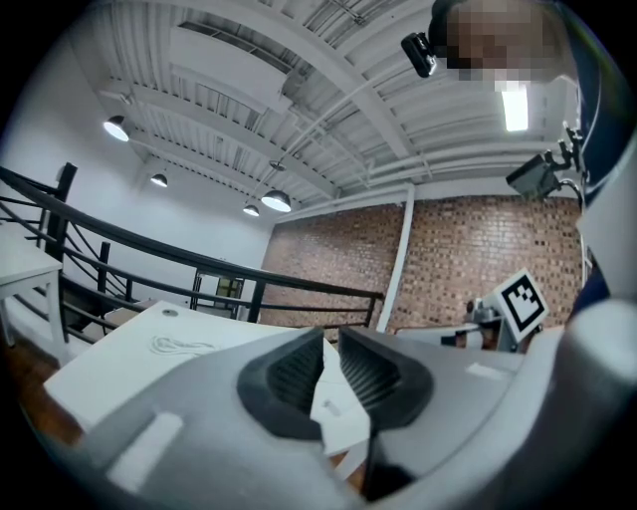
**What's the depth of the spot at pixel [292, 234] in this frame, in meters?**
roughly 4.24 meters

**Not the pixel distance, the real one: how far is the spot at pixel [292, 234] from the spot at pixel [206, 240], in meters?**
roughly 2.85 meters

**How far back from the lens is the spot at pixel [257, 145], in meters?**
roughly 2.03 meters

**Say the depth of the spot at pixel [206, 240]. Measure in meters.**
roughly 4.06 meters

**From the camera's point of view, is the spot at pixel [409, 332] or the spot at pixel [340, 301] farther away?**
the spot at pixel [340, 301]

